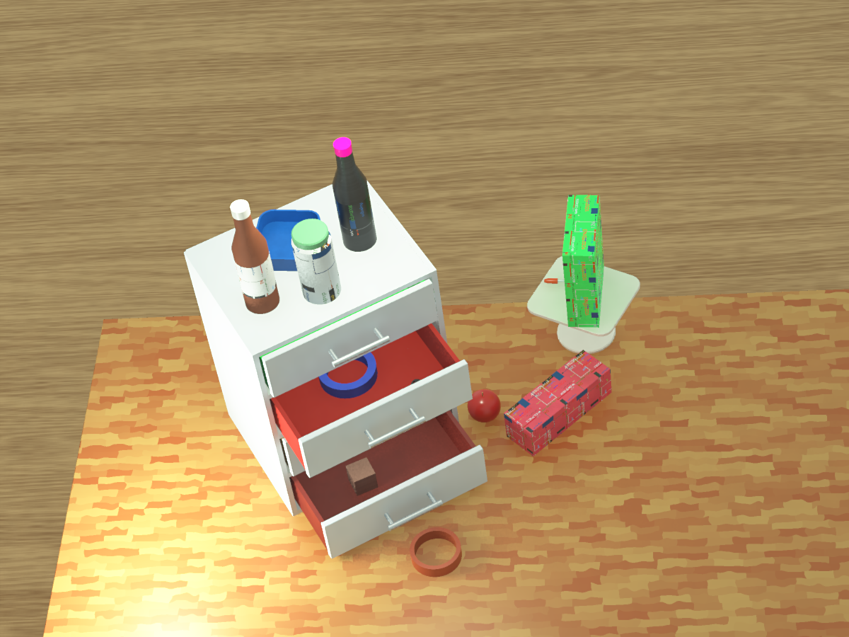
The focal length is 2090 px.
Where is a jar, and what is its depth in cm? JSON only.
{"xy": [315, 261], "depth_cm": 347.9}
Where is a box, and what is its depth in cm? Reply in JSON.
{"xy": [557, 403], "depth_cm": 386.1}
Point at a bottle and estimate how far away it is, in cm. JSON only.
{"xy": [352, 200], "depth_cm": 354.6}
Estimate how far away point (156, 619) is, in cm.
371.9
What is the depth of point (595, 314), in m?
3.890
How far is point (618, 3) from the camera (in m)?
5.835
